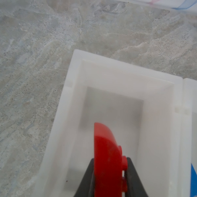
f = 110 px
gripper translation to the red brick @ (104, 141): Left 0.1 in, up 1.2 in and back 0.2 in.
